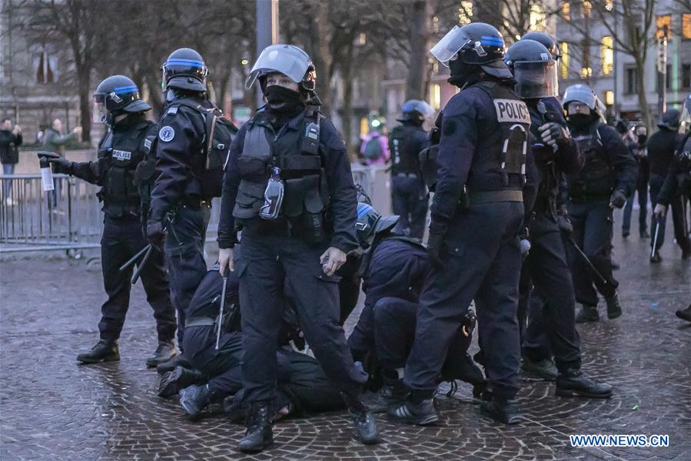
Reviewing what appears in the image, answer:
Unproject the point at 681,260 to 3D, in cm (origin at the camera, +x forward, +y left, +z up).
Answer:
(1251, -424, -38)

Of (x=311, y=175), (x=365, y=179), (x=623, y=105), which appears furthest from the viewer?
(x=623, y=105)

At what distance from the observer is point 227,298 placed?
18.9ft

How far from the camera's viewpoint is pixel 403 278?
19.0 feet

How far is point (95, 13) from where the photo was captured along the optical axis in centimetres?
2470

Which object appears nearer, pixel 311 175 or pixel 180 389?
pixel 311 175

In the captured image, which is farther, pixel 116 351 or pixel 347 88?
pixel 347 88

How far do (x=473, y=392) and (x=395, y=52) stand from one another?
22.9m

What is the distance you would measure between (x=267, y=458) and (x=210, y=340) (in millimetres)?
1085

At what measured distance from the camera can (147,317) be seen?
9094mm

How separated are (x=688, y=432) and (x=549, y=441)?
2.51 feet

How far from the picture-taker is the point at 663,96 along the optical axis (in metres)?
27.0

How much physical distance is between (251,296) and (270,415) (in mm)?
607

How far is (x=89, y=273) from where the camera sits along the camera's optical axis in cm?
1249

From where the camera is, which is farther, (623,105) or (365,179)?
(623,105)

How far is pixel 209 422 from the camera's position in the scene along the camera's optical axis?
5504mm

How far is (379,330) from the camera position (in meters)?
5.60

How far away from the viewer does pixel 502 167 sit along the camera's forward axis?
17.2ft

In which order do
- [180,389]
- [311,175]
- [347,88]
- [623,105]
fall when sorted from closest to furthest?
[311,175]
[180,389]
[347,88]
[623,105]

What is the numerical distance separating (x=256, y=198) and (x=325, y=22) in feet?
52.7

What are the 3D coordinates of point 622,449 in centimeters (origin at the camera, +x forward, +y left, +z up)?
(491, -138, -108)

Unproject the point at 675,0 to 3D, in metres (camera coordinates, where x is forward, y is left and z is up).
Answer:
(30.77, -10.23, 7.13)

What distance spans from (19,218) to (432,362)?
9470mm
